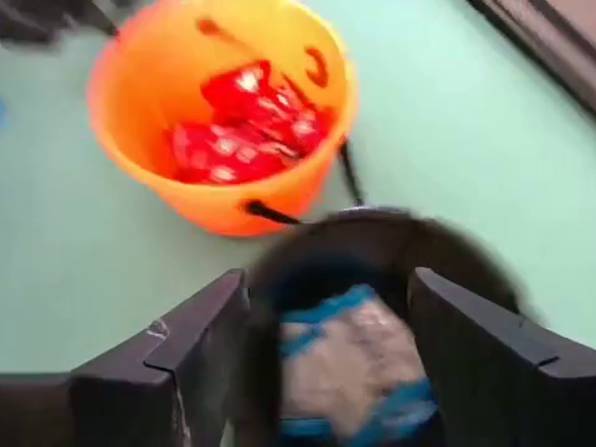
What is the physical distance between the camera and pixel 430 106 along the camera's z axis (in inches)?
16.59

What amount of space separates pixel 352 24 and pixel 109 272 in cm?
36.9

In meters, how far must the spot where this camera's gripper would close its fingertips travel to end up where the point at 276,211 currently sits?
0.17

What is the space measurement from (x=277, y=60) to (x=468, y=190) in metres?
0.22

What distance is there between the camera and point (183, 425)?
0.201ft

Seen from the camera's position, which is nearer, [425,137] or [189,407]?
[189,407]

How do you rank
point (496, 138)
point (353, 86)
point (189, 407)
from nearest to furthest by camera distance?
point (189, 407), point (353, 86), point (496, 138)

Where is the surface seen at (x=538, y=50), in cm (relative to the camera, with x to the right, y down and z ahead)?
(26.2, -18.9, 43.5)

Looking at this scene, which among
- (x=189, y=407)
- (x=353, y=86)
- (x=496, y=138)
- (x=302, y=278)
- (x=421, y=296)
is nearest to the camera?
(x=189, y=407)

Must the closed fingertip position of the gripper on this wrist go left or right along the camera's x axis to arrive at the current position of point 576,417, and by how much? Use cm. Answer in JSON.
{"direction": "right", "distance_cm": 2.6}

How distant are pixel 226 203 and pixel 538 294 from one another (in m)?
0.28

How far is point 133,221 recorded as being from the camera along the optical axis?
1.227ft

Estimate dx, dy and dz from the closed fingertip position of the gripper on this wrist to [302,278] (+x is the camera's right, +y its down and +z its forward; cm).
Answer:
(-0.7, 2.5, 20.6)

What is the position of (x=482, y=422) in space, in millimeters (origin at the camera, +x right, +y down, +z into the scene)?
(34, 37, 74)

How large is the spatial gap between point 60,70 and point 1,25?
0.434 ft

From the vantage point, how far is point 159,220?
375 millimetres

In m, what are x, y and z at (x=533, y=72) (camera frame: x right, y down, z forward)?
(0.257, -0.165, 0.436)

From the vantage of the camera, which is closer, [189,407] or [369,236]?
[189,407]

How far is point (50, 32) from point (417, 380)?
0.40 m

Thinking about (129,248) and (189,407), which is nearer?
(189,407)

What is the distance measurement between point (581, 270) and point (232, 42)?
36.3cm

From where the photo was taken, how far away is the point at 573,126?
16.26 inches

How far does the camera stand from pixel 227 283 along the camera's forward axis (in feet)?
0.31

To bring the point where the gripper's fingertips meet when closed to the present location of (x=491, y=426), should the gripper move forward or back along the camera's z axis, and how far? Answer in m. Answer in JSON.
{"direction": "back", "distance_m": 0.038}

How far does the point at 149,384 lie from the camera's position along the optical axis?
0.172 ft

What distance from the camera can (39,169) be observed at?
39.3 cm

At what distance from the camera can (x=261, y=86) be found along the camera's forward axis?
341 mm
